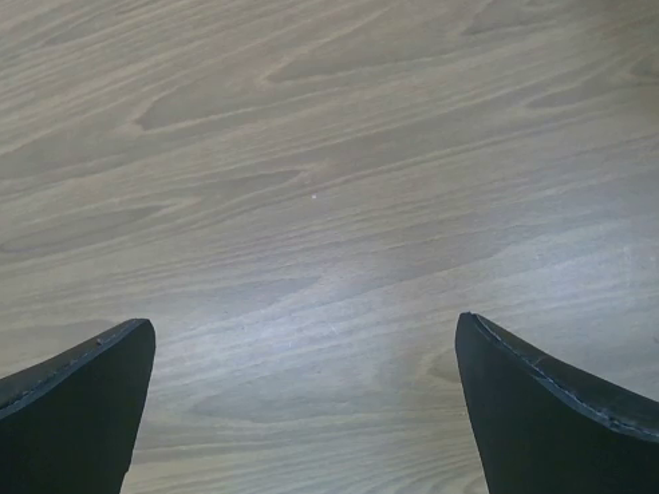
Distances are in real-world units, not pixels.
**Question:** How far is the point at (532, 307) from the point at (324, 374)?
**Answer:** about 12.7 cm

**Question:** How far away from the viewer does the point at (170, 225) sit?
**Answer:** about 36.9 cm

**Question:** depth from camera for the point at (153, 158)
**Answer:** about 38.3 cm

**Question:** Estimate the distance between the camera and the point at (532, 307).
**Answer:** about 29.5 cm

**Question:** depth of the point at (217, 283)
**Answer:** about 35.1 cm

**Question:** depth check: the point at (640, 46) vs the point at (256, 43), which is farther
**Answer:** the point at (256, 43)

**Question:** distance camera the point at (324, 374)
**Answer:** about 32.1 cm

